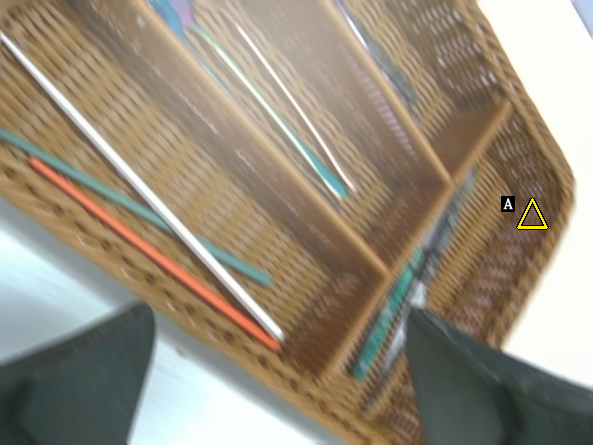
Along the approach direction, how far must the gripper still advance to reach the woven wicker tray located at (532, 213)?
0.208 meters

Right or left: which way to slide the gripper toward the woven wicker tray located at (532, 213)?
right

